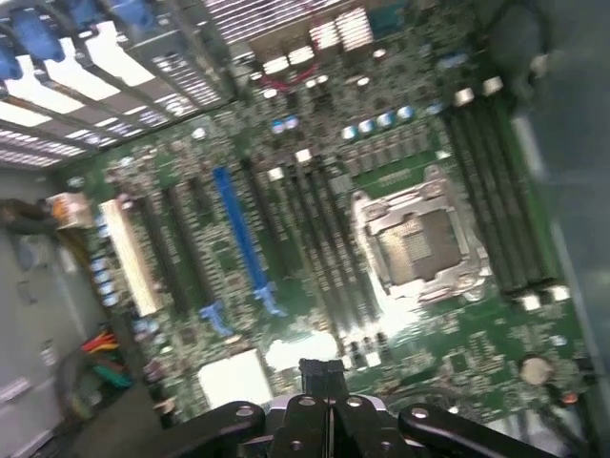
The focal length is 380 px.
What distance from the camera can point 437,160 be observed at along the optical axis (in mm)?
266

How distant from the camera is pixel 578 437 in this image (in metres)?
0.293

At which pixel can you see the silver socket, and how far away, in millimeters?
(419, 238), 268 millimeters

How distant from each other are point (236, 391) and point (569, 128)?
27.7cm

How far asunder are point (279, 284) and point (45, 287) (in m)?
0.154

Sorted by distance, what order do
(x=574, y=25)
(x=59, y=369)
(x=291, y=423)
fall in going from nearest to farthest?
(x=291, y=423) < (x=574, y=25) < (x=59, y=369)

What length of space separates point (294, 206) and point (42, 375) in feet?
0.609

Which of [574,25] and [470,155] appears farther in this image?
[470,155]

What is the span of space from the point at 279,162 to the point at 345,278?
0.314 feet

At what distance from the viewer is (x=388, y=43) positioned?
0.263 meters

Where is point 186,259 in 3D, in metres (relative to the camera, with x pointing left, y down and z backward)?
(0.087, 0.019, -0.276)

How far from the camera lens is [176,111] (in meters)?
0.252

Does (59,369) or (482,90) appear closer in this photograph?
(59,369)

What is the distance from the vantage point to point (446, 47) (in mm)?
262

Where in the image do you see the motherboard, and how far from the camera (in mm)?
[458, 364], 276 mm

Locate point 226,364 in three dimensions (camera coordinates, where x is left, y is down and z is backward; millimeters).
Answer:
(57, 97, -276)

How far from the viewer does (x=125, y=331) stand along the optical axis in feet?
0.876

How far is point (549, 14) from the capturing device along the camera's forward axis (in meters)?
0.198

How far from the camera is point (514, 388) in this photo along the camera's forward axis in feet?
0.903
